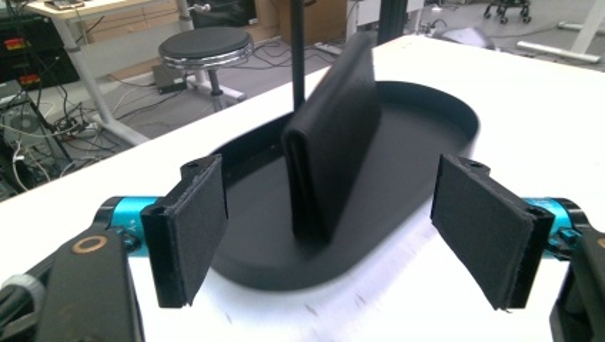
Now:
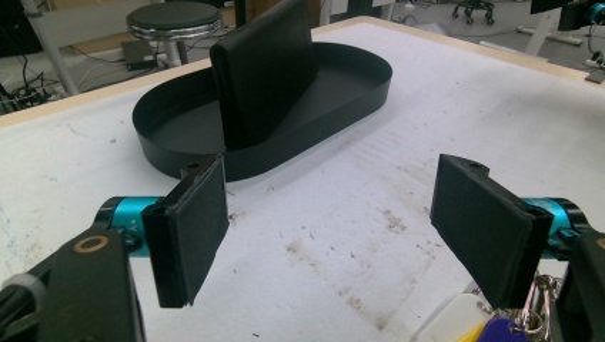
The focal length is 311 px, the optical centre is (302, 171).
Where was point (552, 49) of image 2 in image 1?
[602, 44]
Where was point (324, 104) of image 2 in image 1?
[397, 162]
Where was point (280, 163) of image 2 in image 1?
[364, 257]
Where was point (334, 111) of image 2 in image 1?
[424, 185]
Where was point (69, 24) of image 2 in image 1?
[104, 56]
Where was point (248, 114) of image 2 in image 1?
[324, 201]
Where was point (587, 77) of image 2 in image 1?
out of view
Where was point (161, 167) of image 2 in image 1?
[221, 271]
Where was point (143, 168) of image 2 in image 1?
hidden
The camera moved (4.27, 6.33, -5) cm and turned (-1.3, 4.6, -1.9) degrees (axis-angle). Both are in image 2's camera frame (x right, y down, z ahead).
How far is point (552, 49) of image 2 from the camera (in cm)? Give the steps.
Same point in image 1: (602, 44)
Lens distortion: small
With the camera's turn undone = (602, 44) rotated by (1.3, -4.6, 1.9) degrees = (563, 54)
Shift in x = 563 - 552 = 11 px
Pixels from centre = 563 - 302 = 261 px
Depth = (focal length * move right - pixels from centre * move ahead) / shift = (311 * 4.27 - 261 * (-5)) / 11 = (1327.97 - (-1305)) / 11 = 2632.97 / 11 = 239.4 cm
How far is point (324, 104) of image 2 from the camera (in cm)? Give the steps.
Same point in image 1: (397, 162)
Lens distortion: small
With the camera's turn undone = (397, 162) rotated by (1.3, -4.6, 1.9) degrees = (371, 158)
Shift in y = 158 - 104 = 54 px
Pixels from centre = 158 - 171 = -13 px
Depth = (focal length * move down - pixels from centre * move ahead) / shift = (311 * 6.33 - (-13) * (-5)) / 54 = (1968.63 - 65) / 54 = 1903.63 / 54 = 35.3 cm
